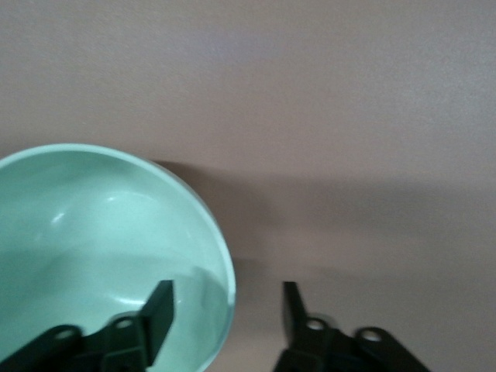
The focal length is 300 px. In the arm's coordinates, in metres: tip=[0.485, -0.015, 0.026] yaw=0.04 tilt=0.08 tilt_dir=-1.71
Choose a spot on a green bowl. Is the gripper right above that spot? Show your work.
Green bowl: at (101, 224)
Going straight down, the gripper lands at: (230, 296)
Error right in the image ≈ -0.080 m
Error up in the image ≈ 0.033 m
Image right, in the arm's axes = (cos(yaw), sin(yaw)) = (cos(0.04), sin(0.04)) = (0.999, 0.040)
Image up, in the arm's axes = (-sin(yaw), cos(yaw)) = (-0.040, 0.999)
Move = error right × image right + error up × image up = -0.080 × (0.999, 0.040) + 0.033 × (-0.040, 0.999) = (-0.081, 0.030) m
New position = tip + move = (0.485, -0.015) + (-0.081, 0.030) = (0.404, 0.015) m
Distance to move = √((-0.081)² + 0.030²) = 0.086 m
Lined up (within 0.02 m)? 0.086 ≥ 0.02, so no
